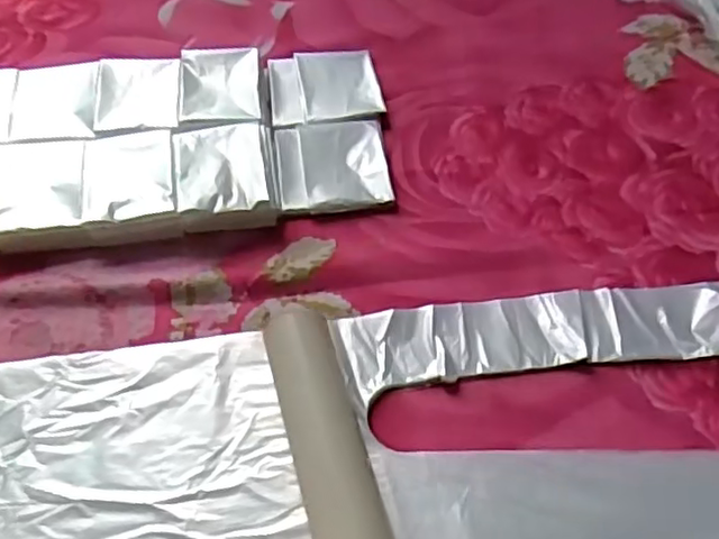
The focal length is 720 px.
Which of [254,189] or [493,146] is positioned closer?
[254,189]

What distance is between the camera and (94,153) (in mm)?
514

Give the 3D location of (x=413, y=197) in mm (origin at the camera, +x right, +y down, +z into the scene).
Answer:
(39, -52, 519)

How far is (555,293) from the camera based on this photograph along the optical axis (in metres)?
0.464

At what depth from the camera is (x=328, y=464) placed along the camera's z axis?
1.222 ft

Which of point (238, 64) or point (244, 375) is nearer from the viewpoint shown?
point (244, 375)

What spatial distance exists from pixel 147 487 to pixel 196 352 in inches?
3.39

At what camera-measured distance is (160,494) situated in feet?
1.303

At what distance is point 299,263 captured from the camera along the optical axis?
48.5cm

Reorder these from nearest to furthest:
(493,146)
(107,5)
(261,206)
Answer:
1. (261,206)
2. (493,146)
3. (107,5)

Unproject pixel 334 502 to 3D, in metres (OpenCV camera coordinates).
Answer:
(-0.013, 0.116, 0.361)

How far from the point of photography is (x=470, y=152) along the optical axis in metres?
0.543

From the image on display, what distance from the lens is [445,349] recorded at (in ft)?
1.449

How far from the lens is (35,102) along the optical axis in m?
0.548

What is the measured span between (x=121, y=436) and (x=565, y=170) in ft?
1.158

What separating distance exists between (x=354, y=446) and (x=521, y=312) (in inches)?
5.66

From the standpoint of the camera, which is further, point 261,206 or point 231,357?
point 261,206

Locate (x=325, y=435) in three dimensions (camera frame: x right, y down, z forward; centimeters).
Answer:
(-1.8, 8.7, 38.1)

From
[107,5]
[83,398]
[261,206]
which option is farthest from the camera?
[107,5]

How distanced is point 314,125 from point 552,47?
218 millimetres

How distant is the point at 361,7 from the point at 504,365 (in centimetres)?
37.4

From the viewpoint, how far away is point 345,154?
53.3cm

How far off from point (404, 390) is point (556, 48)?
0.342m
